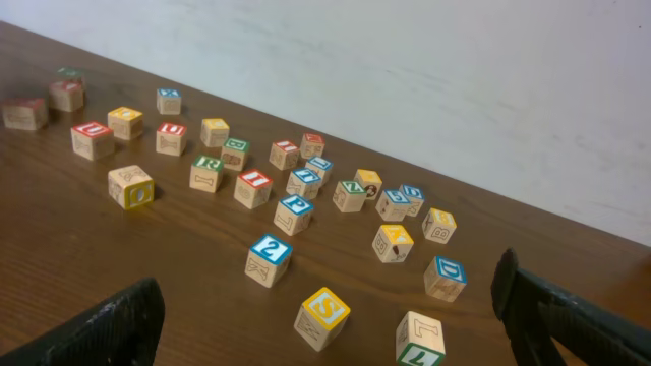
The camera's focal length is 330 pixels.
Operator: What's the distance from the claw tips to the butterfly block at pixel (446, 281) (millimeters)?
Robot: About 276 millimeters from the butterfly block at pixel (446, 281).
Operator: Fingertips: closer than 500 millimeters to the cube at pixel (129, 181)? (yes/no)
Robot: Yes
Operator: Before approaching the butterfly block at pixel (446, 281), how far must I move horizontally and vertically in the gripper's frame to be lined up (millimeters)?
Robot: The in-plane displacement from the gripper axis to the butterfly block at pixel (446, 281) amounts to 124 millimeters right and 158 millimeters down.
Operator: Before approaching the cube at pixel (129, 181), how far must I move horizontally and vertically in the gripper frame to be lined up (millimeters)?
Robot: To center the cube at pixel (129, 181) on the tool axis, the gripper moves 187 millimeters left and 60 millimeters down.
